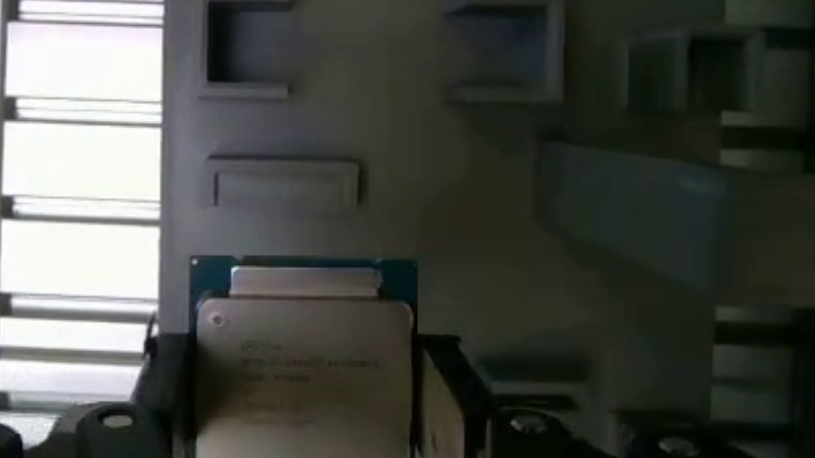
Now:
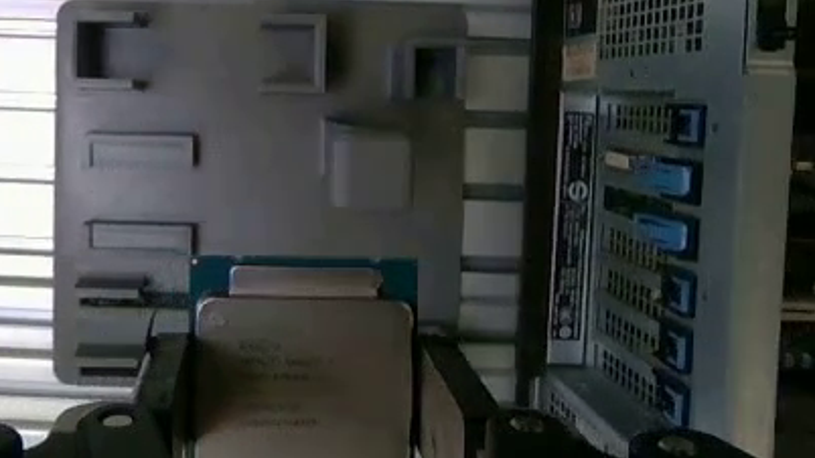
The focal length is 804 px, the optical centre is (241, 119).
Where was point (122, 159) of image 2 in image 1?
[259, 194]
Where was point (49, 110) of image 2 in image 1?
[153, 125]
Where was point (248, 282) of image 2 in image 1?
moved
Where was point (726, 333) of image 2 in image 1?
out of view
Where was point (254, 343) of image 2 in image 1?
moved
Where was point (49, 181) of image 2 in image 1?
[151, 222]
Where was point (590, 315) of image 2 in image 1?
out of view
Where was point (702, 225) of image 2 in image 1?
out of view
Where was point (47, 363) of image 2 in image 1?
out of view
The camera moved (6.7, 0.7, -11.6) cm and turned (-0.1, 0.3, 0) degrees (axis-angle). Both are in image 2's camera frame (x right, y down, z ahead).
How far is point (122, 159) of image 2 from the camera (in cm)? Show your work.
Same point in image 1: (259, 194)
Lens distortion: small
Corrected for the turn = (259, 194) rotated by (0.1, -0.3, 0) degrees = (255, 193)
Parallax in x = 255 − 122 = 133 px
Pixels from centre = 255 − 241 = 14 px
Depth = (focal length × move right − pixels from centre × move ahead) ÷ parallax = (804 × 6.7 − 14 × (-11.6)) ÷ 133 = (5386.8 − (-162.4)) ÷ 133 = 5549.2 ÷ 133 = 41.7 cm
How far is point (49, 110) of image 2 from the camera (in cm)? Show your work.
Same point in image 1: (153, 125)
Lens distortion: small
Corrected for the turn = (153, 125) rotated by (0.1, -0.3, 0) degrees = (149, 124)
Parallax in x = 149 − 49 = 100 px
Pixels from centre = 149 − 241 = -92 px
Depth = (focal length × move right − pixels from centre × move ahead) ÷ parallax = (804 × 6.7 − (-92) × (-11.6)) ÷ 100 = (5386.8 − 1067.2) ÷ 100 = 4319.6 ÷ 100 = 43.2 cm
